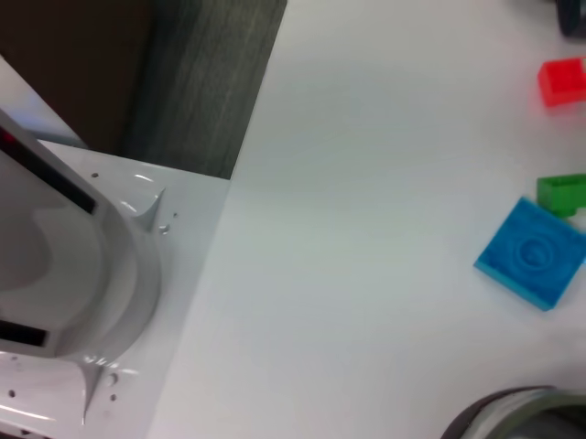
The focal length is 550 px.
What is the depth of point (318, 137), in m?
0.248
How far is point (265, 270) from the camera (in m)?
0.232
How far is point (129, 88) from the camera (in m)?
1.062
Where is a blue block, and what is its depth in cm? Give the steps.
Location: (536, 251)
Edges: (511, 289), (557, 217)
Apparent size = √((557 − 511)² + (289 − 217)²) = 85 px
Actual size ≈ 3.3 cm
Depth = focal length × actual size / apparent size = 550 × 3.3 / 85 = 21.4 cm
